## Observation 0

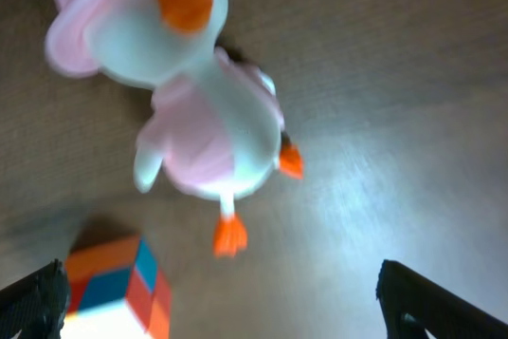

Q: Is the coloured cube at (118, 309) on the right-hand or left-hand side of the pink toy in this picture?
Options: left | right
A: left
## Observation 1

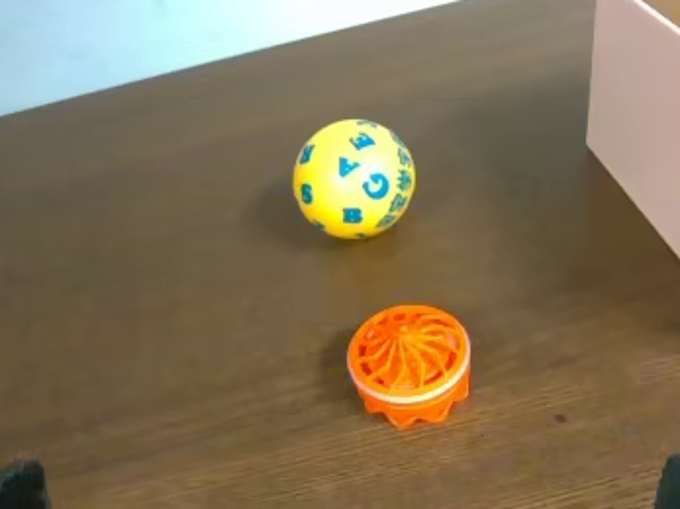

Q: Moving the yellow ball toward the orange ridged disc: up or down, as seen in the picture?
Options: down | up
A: down
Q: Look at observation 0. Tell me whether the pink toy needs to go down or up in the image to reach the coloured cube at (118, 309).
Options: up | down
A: down
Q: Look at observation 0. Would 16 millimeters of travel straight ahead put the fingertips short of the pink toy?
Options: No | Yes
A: Yes
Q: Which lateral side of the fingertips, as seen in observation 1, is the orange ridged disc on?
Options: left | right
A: right
